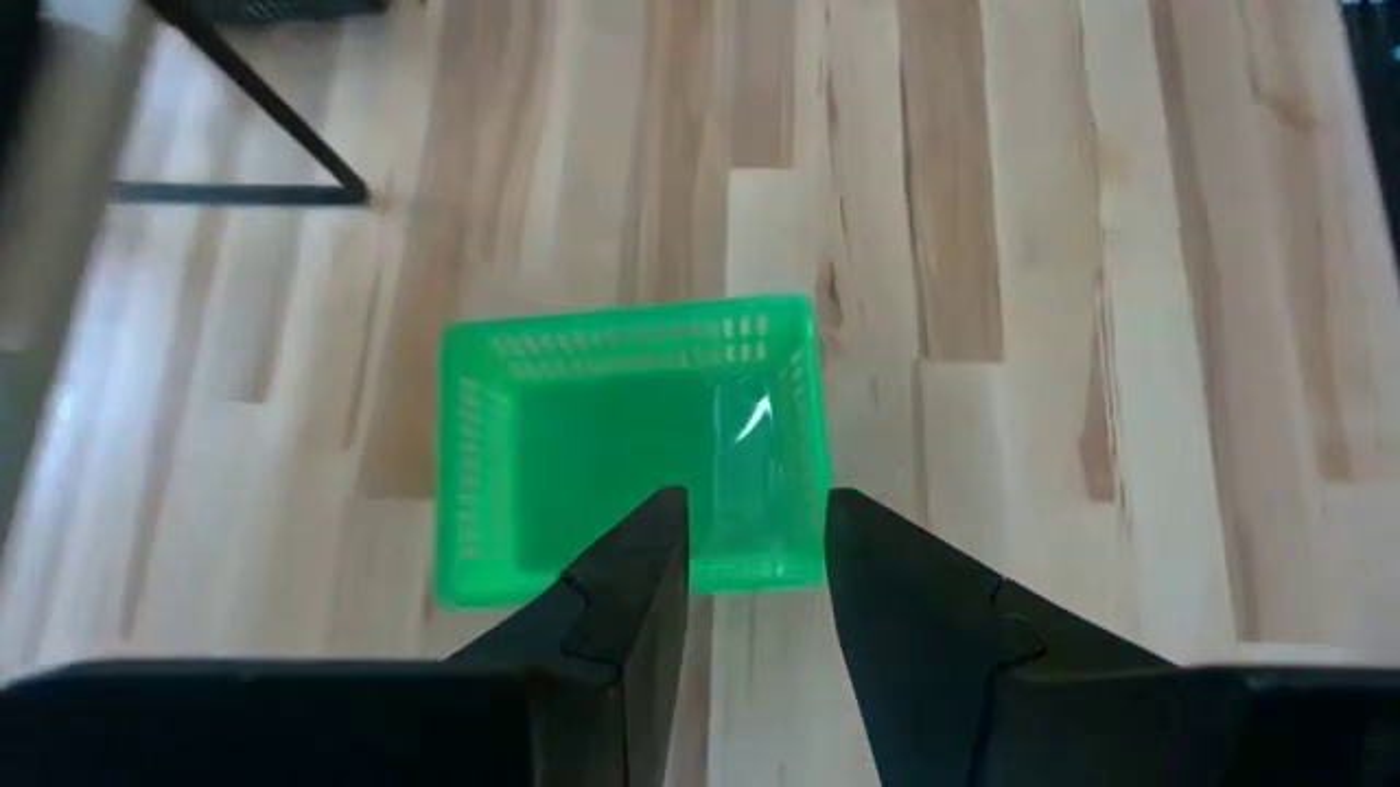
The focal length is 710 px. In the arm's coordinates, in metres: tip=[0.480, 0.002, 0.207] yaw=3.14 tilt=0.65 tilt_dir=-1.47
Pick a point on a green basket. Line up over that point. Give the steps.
Green basket: pixel (620, 403)
Spot straight below the gripper: (768, 578)
Offset right in the image: about -0.069 m
Offset up in the image: about 0.085 m
Image right, in the arm's axes = (cos(yaw), sin(yaw)) = (cos(3.14), sin(3.14)) = (-1.000, 0.002)
Image up, in the arm's axes = (-sin(yaw), cos(yaw)) = (-0.002, -1.000)
Move = offset right * image right + offset up * image up = -0.069 * (-1.000, 0.002) + 0.085 * (-0.002, -1.000) = (0.069, -0.085) m
Target = tip + move = (0.480, 0.002) + (0.069, -0.085) = (0.549, -0.083) m
Distance to move = sqrt(0.069^2 + (-0.085)^2) = 0.109 m
Lined up already (within 0.02 m)? 0.109 >= 0.02, so no
